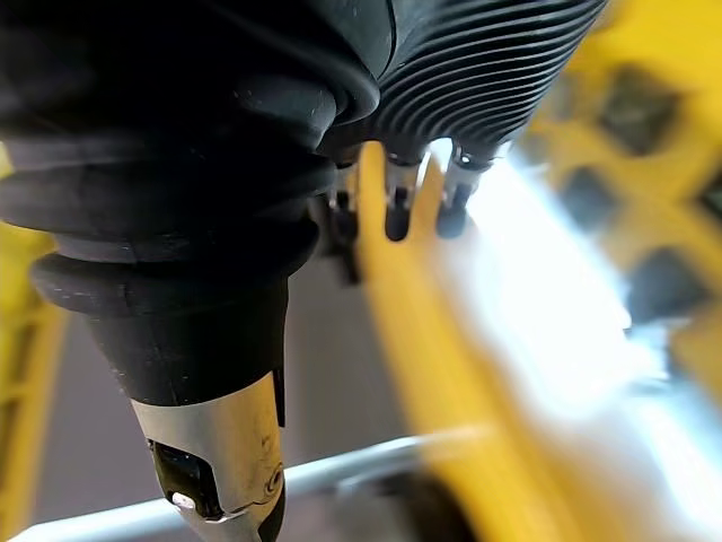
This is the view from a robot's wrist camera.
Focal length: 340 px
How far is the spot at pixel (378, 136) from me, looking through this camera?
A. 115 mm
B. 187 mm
A
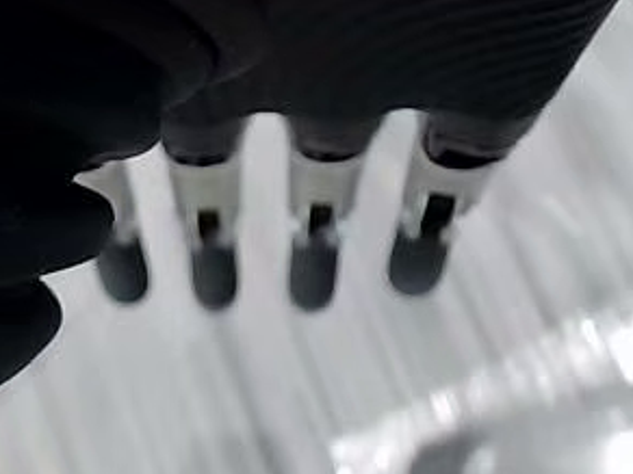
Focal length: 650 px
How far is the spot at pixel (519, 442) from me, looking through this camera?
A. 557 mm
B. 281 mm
A
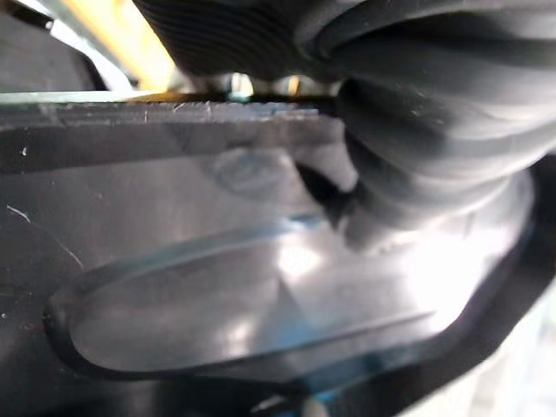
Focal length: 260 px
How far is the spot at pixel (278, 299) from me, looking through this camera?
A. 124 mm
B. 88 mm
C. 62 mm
A
